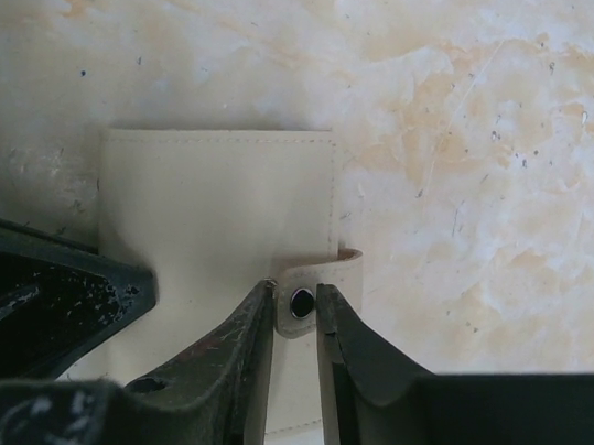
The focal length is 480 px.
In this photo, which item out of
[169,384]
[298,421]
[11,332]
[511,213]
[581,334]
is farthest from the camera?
[581,334]

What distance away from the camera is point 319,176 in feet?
0.51

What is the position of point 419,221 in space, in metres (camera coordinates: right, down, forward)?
(0.049, 0.000, 0.191)

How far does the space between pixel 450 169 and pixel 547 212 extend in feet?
0.19

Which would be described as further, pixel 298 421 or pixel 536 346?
pixel 536 346

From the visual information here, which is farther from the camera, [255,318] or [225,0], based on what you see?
[225,0]

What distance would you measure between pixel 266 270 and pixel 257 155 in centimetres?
3.7

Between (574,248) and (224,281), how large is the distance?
17.2 cm

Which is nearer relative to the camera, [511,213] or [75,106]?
[75,106]

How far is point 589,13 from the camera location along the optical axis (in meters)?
0.21

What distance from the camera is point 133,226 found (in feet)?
0.45

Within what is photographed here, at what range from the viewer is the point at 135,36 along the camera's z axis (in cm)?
14.7

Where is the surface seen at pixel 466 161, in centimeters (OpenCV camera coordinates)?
(7.0, -2.5, 19.5)

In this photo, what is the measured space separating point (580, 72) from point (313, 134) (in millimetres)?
140

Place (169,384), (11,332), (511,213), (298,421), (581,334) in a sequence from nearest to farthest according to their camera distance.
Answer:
1. (169,384)
2. (11,332)
3. (298,421)
4. (511,213)
5. (581,334)

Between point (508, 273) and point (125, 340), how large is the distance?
162 millimetres

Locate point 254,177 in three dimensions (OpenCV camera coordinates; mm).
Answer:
(-13, -14, 147)

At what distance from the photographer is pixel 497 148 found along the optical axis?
0.654ft

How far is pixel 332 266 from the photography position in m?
0.16

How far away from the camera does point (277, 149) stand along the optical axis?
0.485ft

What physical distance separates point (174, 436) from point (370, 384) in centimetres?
3.7

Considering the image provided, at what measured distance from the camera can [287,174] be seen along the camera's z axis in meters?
0.15

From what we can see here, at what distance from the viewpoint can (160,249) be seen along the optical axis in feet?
0.47
